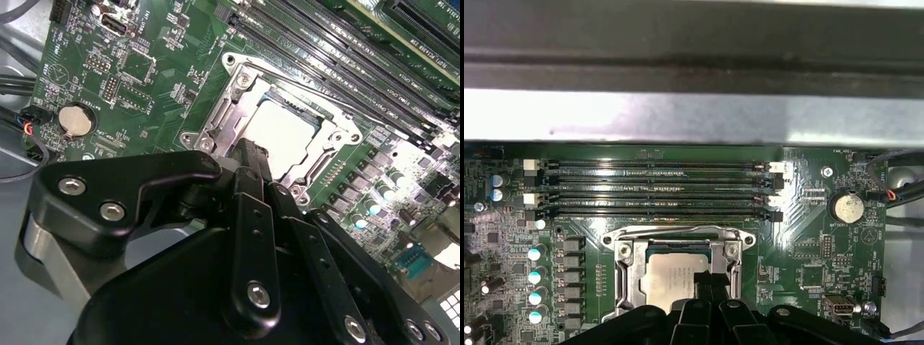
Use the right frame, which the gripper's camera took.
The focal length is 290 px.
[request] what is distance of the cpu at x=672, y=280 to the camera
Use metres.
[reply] From the lens, the cpu at x=672, y=280 is about 0.186 m away.
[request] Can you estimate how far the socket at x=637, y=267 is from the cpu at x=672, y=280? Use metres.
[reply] The actual distance between the cpu at x=672, y=280 and the socket at x=637, y=267 is close to 0.024 m.
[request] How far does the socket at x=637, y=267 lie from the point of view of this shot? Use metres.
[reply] The distance between the camera and the socket at x=637, y=267 comes out to 0.186 m.
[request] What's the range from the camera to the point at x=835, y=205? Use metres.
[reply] Looking through the camera, the point at x=835, y=205 is about 0.190 m away.
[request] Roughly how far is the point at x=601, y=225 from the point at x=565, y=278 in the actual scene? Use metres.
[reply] Straight-line distance, the point at x=601, y=225 to the point at x=565, y=278: 0.041 m.
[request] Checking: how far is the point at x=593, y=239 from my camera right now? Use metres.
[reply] The estimated depth of the point at x=593, y=239 from the camera is 0.191 m.
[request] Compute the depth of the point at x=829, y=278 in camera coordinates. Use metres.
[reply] Seen from the camera, the point at x=829, y=278 lies at a depth of 0.199 m.
